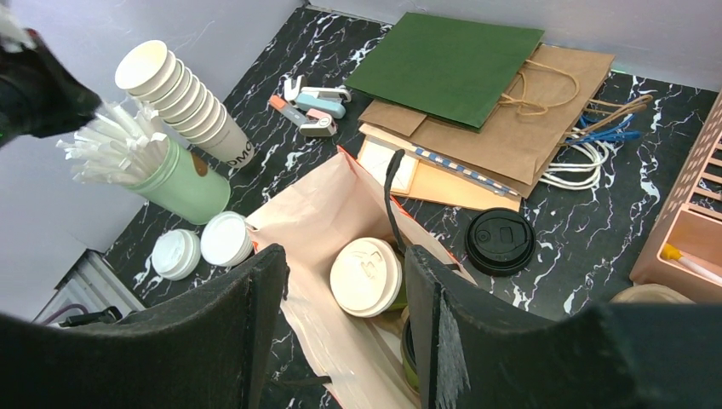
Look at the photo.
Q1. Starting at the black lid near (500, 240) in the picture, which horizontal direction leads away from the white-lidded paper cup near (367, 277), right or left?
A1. right

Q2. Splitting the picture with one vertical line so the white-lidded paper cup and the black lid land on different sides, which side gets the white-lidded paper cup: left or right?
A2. left

